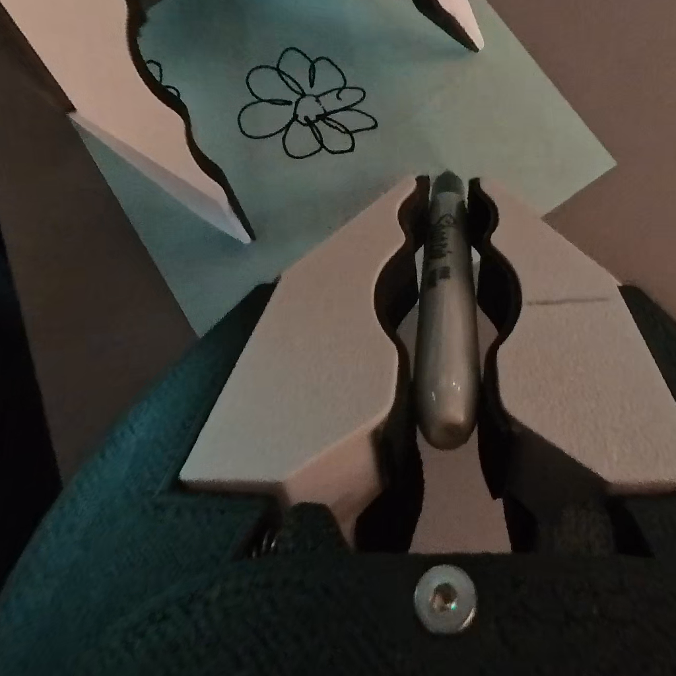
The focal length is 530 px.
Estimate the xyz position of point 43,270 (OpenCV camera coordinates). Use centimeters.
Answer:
(-10.2, -2.9, 21.9)

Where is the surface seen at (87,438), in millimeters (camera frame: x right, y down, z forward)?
(-80, 29, 215)

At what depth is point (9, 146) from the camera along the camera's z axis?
22.2cm

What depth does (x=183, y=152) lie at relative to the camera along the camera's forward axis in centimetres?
16.1

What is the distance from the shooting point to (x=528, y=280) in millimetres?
90

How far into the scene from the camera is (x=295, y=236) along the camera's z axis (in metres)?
0.194

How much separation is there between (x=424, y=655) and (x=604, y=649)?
16 mm

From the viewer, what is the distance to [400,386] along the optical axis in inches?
3.13

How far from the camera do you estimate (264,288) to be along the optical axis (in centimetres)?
10.0

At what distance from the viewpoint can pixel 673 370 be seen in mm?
72

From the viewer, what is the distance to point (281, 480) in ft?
0.236

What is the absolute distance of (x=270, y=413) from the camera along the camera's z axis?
8.0 cm

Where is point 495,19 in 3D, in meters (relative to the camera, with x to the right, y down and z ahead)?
(0.058, -0.118, 0.171)
